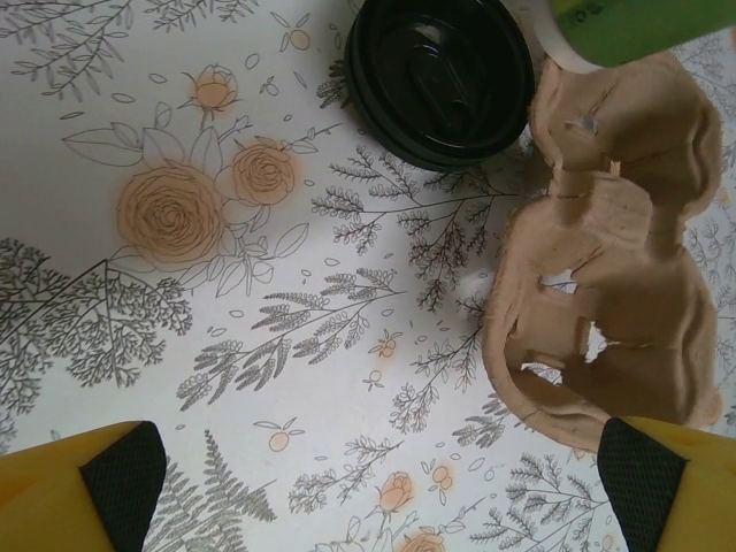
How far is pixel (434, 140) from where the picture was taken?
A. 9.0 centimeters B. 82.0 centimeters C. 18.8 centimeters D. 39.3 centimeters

C. 18.8 centimeters

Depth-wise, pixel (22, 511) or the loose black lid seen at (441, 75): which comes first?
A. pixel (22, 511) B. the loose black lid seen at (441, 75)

A. pixel (22, 511)

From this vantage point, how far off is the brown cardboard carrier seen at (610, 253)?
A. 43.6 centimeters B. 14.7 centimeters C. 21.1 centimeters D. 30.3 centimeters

C. 21.1 centimeters

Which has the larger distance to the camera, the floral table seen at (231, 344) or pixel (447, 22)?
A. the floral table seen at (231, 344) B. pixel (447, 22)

B. pixel (447, 22)

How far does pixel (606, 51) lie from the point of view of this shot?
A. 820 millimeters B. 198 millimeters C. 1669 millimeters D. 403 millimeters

B. 198 millimeters

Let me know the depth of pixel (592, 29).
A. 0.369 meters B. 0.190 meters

B. 0.190 meters

